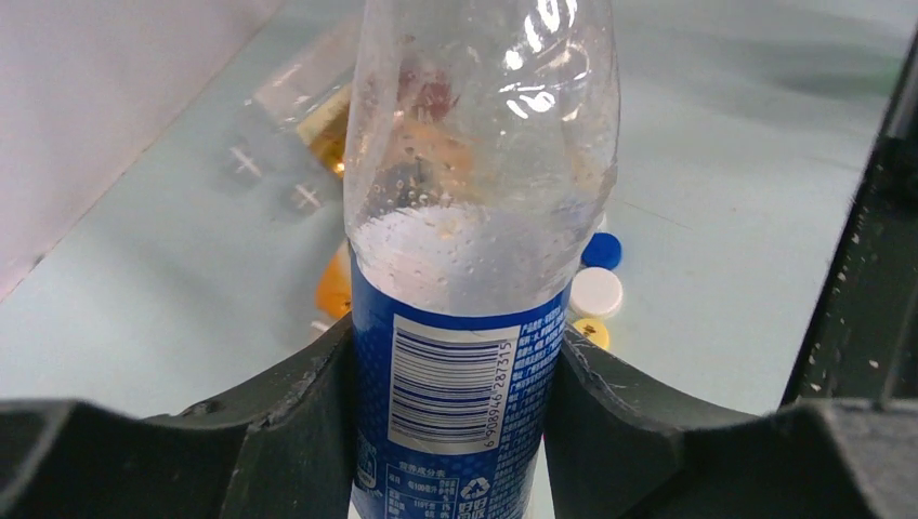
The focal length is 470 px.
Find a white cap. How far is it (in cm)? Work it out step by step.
Pixel: (598, 292)
Edge pixels: (596, 267), (596, 318)
Span in pixels = 318 - 267 = 51 px
Real span ≈ 4.0 cm
Distance = focal length * real span / span in pixels = 470 * 4.0 / 51 = 36.9 cm
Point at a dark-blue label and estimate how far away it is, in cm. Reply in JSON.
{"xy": [454, 372], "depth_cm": 8.2}
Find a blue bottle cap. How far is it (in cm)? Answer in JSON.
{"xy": [601, 254], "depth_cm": 36.2}
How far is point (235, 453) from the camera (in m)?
0.06
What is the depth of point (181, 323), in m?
0.44
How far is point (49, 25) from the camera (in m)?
0.48
